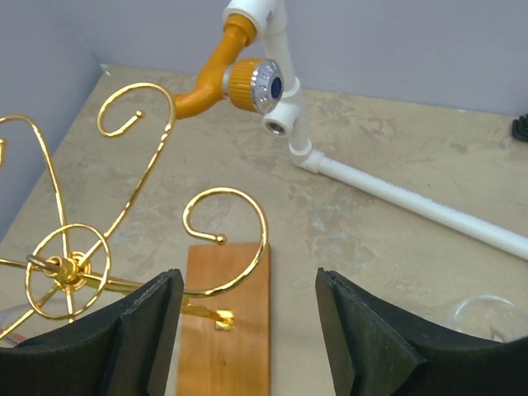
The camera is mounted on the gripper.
Operator: The small knob @ <256, 82> closer than 4 inches to the fingertips? Yes or no?
Robot: No.
Operator: How far forward is the orange tap @ <195, 102>, measured from the fingertips along where the gripper points?
Robot: The forward distance from the fingertips along the gripper's pointing direction to the orange tap @ <195, 102> is 6.8 inches.
Operator: Give the lateral move that would center the gripper on the orange tap @ <195, 102>.
Robot: The lateral shift required before the jaws line up with the orange tap @ <195, 102> is 1.6 inches left.
